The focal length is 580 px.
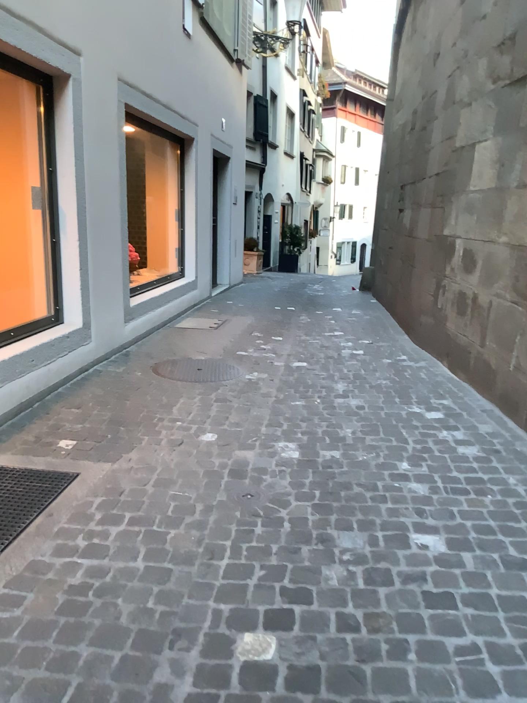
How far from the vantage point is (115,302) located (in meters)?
4.86

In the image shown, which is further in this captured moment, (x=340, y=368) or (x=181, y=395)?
(x=340, y=368)

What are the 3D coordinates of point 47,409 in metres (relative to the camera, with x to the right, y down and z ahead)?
(-1.33, 0.40, 3.59)

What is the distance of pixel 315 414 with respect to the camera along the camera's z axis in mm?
3570

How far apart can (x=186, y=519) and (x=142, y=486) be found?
0.36 m

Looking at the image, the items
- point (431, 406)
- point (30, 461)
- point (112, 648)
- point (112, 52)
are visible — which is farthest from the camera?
point (112, 52)

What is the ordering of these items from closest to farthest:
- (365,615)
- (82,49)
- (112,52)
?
(365,615), (82,49), (112,52)

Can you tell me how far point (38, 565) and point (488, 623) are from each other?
4.87 ft

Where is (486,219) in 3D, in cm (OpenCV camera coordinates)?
(153, -85, 400)

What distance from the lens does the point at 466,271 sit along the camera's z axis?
14.1 feet

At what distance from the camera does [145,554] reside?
2.10m

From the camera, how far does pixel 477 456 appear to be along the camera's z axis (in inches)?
115

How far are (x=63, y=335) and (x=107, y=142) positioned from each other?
160 cm

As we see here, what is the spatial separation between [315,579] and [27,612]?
3.01ft

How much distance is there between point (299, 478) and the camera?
8.93 feet

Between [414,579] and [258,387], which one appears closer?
[414,579]

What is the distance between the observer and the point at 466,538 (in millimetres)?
2207

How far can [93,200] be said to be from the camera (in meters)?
4.46

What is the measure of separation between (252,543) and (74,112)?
3.23 meters

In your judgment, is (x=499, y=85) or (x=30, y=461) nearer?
(x=30, y=461)

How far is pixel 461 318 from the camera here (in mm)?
4383

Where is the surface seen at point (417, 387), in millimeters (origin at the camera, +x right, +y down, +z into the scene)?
(1085, 304, 4090)

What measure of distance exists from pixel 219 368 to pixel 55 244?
151 cm
